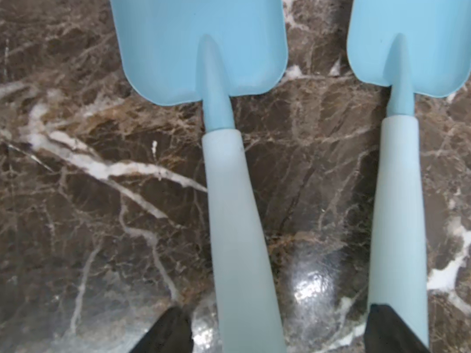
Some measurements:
Along the gripper's forward direction, how far do the fingertips have left to the pale blue shovels at [196, 5]? Around 79 mm
Operator question: how far should I jog the arm left/right and up/down to center on the pale blue shovels at [196, 5]? Left by 37 mm, then up by 84 mm
